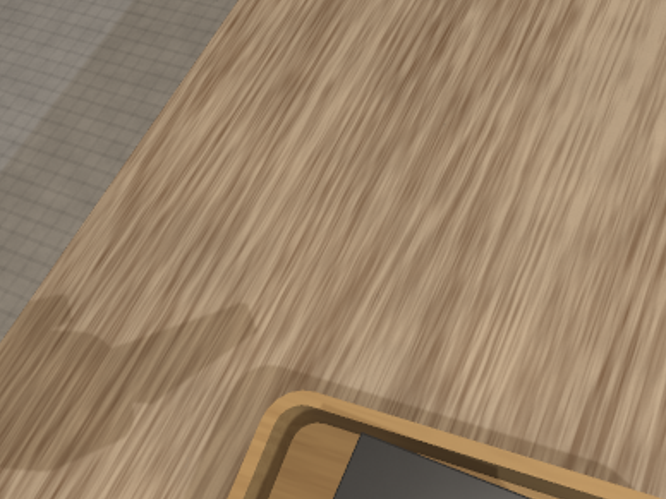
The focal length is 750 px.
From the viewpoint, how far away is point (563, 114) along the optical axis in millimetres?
356

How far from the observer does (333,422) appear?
0.297 meters

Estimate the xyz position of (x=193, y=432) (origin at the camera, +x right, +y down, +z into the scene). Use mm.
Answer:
(-58, 77, 320)

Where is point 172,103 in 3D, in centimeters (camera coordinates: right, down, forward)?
(-8.6, -7.9, 41.3)

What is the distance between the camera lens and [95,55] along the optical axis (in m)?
1.625

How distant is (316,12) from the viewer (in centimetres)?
42.4

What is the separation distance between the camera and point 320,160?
374 millimetres

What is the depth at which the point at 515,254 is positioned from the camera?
0.326m

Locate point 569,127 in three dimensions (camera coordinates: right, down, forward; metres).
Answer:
(0.114, -0.059, 0.352)

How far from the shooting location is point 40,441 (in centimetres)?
33.4

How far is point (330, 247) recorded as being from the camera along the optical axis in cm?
34.9

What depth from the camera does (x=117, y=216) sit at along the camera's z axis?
0.384 meters
